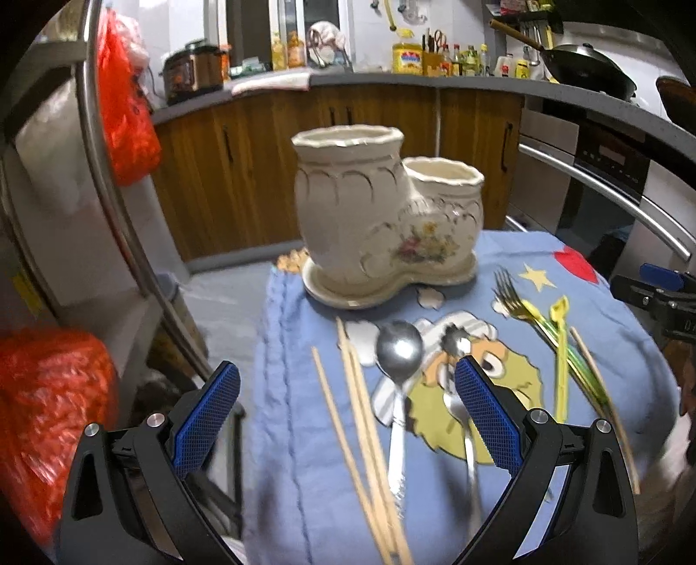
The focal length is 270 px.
Question: What distance separates the large steel spoon at (399, 348) from the camera? I need it in inches. Just the number.
Answer: 8.0

Question: What's the range from the camera to the cream ceramic holder at (383, 217)? I need it in inches. Just the number.
Answer: 7.3

Question: Can you tell me whether the spot at pixel (242, 106) or the spot at pixel (210, 282) is closer to the camera?
Answer: spot at pixel (242, 106)

Question: Which of the spot at pixel (529, 233) and the spot at pixel (366, 201) is the camera farther from?
Answer: spot at pixel (529, 233)

Question: Identify the one closer to the camera: the spot at pixel (156, 370) or the spot at pixel (515, 263).
Answer: spot at pixel (515, 263)

Question: Any idea how far the cream ceramic holder at (383, 217) is from the spot at pixel (366, 201)? I need it in inches. Just the number.
Answer: 0.7

